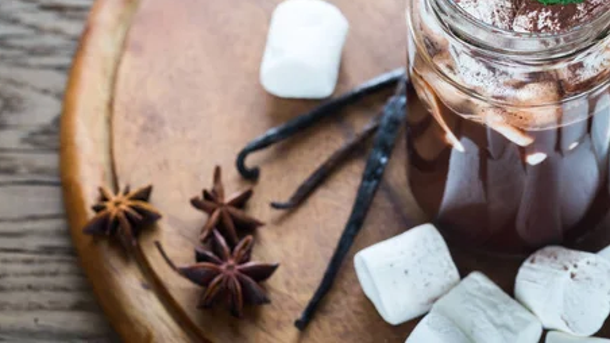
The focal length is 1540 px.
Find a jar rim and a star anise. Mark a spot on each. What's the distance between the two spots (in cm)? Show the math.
Jar rim: pixel (536, 41), depth ≈ 46.4 cm
Star anise: pixel (226, 274), depth ≈ 53.9 cm
Offset across the image ≈ 12.8 cm
Depth offset = 53.9 - 46.4 = 7.5 cm
Total distance = √(offset across the image² + depth offset²) = √(12.8² + 7.5²) = 14.8 cm
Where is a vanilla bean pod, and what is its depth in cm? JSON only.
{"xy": [363, 193], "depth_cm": 56.7}
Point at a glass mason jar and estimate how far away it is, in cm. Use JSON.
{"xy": [521, 104], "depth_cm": 48.5}
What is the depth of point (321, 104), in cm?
59.1
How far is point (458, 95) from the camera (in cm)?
49.7
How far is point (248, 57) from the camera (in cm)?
60.6
